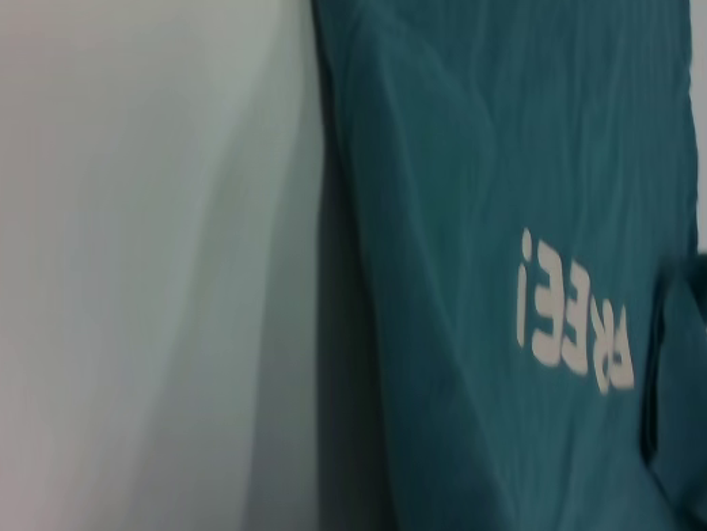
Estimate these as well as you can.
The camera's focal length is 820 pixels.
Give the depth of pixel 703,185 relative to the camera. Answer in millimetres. 731 mm
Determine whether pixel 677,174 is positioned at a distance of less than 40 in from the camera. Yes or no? Yes
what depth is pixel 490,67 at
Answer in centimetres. 33.7 cm
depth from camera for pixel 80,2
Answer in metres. 0.173 m
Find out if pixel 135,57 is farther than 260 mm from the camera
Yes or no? No
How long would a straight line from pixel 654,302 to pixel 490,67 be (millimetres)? 279 mm
